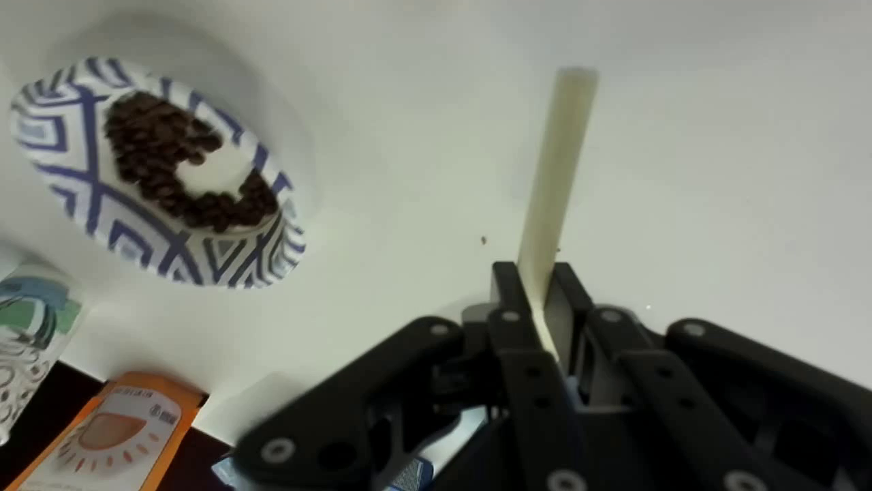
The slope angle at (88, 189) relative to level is 65°.
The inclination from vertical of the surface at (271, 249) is 28°.
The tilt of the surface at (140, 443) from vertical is 5°.
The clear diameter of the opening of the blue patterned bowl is 13.5 centimeters.
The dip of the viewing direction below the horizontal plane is 44°.
